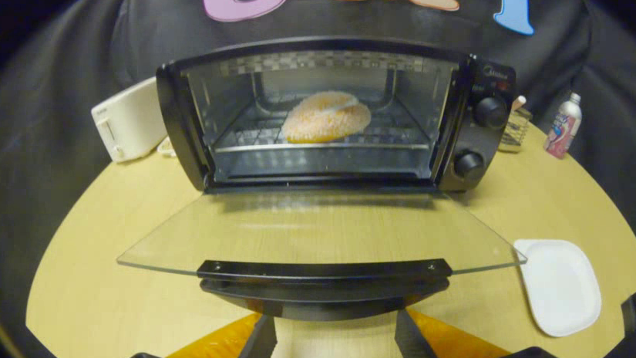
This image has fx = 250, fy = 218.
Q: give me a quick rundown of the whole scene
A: A black toaster oven sits on a light wood table with its glass door folded down and a bread bun on the rack inside. A white appliance is off to the left, with a pink and white bottle and a white dish on the right. Dark fabric hangs behind it all, and the gripper's fingers show at the bottom edge.
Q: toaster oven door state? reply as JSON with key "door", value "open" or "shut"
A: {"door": "open"}
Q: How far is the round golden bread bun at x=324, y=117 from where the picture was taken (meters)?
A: 0.24 metres
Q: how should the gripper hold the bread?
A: lightly, so it doesn't squash
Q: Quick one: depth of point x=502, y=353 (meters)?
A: 0.06 metres
